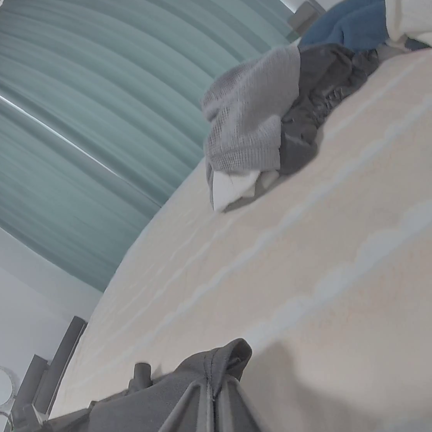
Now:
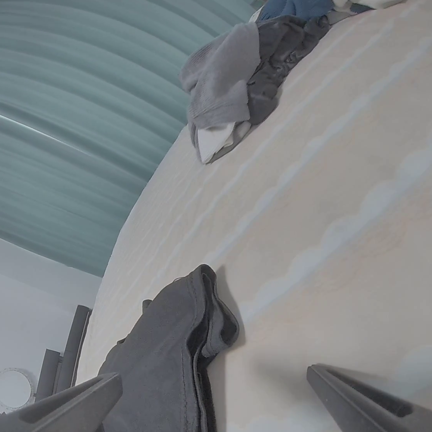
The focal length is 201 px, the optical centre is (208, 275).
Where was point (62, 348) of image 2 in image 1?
[51, 357]
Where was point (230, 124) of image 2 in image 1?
[254, 172]
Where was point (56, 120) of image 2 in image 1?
[80, 130]
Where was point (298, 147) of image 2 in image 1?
[353, 234]
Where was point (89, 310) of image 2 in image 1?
[84, 324]
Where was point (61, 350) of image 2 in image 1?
[49, 358]
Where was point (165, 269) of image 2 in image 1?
[152, 337]
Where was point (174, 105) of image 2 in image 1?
[197, 133]
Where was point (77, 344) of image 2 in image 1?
[67, 356]
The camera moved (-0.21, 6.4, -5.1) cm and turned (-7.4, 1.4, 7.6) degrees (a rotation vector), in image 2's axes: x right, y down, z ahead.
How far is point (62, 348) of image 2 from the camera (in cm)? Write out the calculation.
Match in image 1: (51, 357)
Lens distortion: too large to triangulate
Depth by eye ~ 201.4 cm
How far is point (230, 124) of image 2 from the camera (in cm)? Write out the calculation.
Match in image 1: (254, 172)
Lens distortion: too large to triangulate
Depth by eye ~ 22.3 cm
